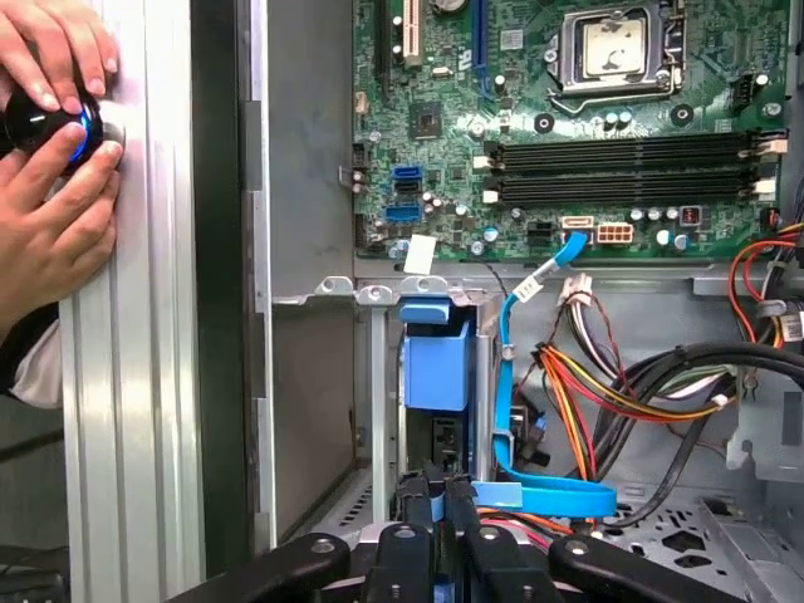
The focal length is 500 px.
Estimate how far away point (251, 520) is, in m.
0.187
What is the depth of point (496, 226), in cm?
30.7
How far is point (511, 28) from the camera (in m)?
0.298
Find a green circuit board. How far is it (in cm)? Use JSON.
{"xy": [431, 107], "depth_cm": 31.2}
